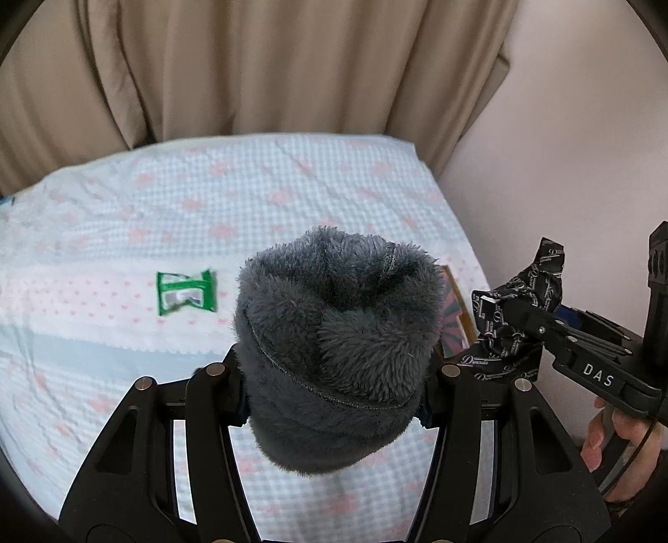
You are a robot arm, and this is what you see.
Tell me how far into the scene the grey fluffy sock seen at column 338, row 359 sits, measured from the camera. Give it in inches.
2.8 inches
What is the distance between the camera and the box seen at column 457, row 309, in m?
0.357 meters
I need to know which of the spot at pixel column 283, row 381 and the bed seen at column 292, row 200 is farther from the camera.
the bed seen at column 292, row 200
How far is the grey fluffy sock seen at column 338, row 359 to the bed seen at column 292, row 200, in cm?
50.0 centimeters
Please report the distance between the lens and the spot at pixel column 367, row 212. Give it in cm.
55.7 centimeters
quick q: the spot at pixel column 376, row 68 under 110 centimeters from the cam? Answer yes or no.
yes
